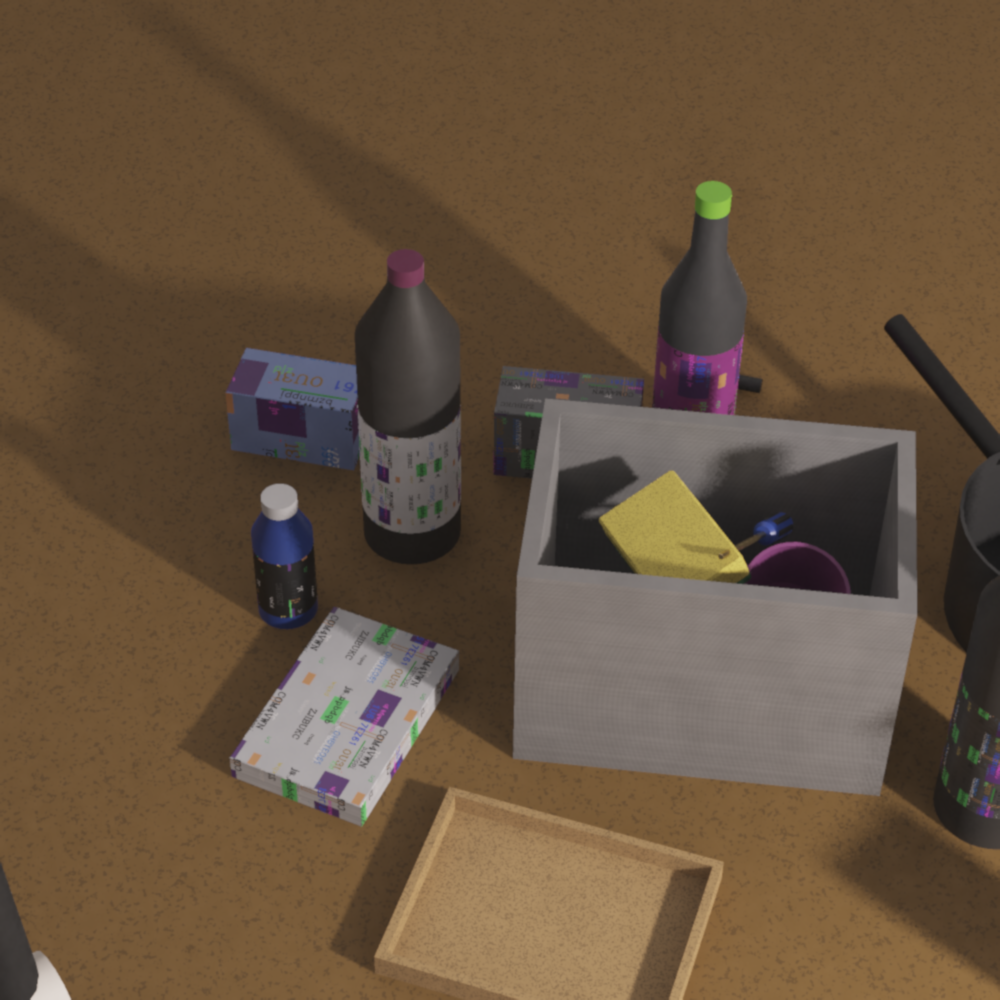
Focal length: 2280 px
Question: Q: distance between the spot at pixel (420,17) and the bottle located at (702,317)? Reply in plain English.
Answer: Around 0.82 meters.

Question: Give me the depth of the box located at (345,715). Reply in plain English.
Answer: Depth: 1.88 meters.

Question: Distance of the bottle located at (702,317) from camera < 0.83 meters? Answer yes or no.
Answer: no

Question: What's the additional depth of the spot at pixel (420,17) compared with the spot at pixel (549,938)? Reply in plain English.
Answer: 0.89 meters behind.

